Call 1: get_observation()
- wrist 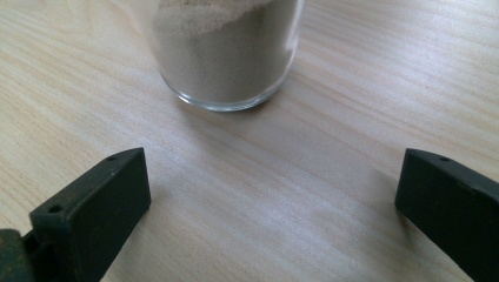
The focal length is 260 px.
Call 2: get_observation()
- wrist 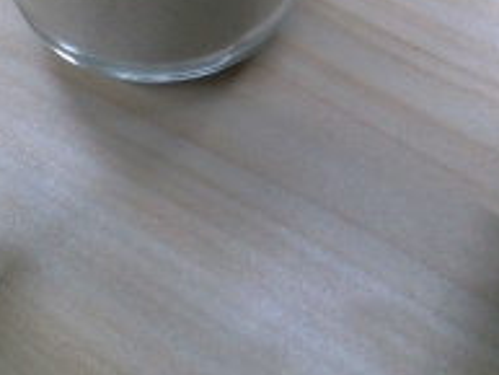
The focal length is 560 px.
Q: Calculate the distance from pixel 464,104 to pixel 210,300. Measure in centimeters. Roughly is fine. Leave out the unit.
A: 8
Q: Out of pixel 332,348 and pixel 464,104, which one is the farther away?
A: pixel 464,104
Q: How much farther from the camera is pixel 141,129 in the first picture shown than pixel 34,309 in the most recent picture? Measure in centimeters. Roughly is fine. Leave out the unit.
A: 2
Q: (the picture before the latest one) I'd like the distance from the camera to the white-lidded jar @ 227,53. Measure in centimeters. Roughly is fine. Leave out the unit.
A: 10
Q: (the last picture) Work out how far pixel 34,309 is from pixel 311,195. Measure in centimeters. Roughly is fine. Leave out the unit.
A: 6
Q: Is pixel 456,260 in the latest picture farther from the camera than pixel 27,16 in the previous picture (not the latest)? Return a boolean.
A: False
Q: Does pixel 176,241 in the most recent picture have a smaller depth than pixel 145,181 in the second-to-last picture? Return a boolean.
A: False
